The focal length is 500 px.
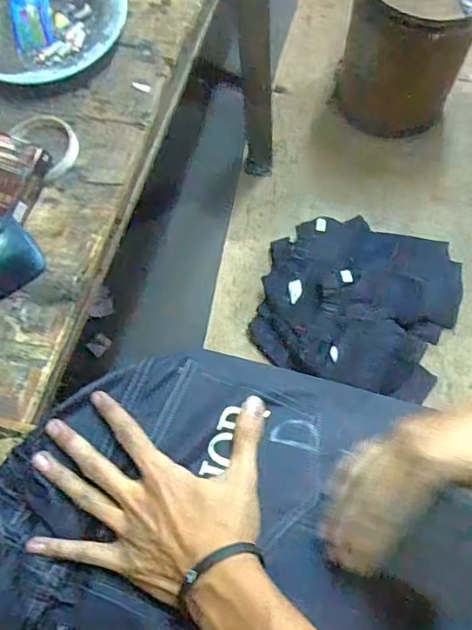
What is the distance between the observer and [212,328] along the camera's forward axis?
1375mm

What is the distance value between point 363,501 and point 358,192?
1402 mm

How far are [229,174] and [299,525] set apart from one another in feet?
4.185

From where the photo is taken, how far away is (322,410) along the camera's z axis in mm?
399

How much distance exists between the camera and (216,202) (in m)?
1.504

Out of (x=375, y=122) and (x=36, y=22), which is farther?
(x=375, y=122)

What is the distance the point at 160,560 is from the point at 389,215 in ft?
4.420

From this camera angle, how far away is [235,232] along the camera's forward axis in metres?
1.496

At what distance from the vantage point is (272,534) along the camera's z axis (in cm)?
36.5

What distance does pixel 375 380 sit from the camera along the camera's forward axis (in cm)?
123.4

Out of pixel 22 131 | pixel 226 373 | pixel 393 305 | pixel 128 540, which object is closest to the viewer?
pixel 128 540

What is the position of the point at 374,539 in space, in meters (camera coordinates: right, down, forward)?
(0.090, 0.146, 0.313)

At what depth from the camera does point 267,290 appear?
1.322 m

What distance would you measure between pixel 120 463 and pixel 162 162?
1190 millimetres

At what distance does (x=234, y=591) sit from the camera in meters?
0.299

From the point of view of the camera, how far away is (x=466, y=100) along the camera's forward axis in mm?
1563

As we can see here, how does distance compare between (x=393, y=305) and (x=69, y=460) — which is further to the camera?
(x=393, y=305)

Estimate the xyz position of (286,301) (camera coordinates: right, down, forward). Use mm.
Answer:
(132, -35, 1290)

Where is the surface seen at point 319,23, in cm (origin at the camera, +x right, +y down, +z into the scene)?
(30.4, -104.4, 184.3)

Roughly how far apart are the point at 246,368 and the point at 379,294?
3.084 feet

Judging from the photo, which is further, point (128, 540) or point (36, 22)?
point (36, 22)

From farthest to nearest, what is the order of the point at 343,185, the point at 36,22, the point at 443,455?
the point at 343,185 > the point at 36,22 > the point at 443,455

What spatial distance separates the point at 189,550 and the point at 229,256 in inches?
46.16
